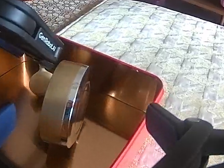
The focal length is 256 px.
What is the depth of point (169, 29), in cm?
44.2
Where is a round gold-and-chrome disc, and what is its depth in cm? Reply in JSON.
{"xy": [65, 104], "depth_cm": 18.7}
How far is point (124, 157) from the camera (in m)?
0.171
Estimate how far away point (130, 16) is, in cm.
46.1
